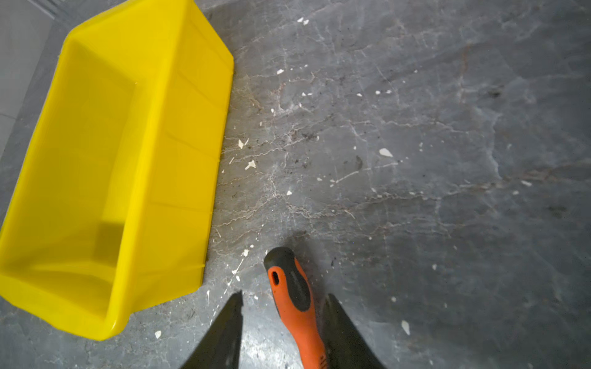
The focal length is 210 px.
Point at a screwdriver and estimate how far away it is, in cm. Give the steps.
Position in the image: (288, 279)
Endpoints: (279, 314), (313, 304)
Span in the image = sqrt((313 - 279)^2 + (314 - 304)^2) = 35 px
Physical span ≈ 2.2 cm
Depth = focal length * physical span / span in the image = 210 * 2.2 / 35 = 13.2 cm
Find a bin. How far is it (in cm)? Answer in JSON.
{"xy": [105, 232], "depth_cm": 24.1}
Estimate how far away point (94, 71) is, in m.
0.236
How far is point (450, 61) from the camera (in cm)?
14.6
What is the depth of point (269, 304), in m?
0.157
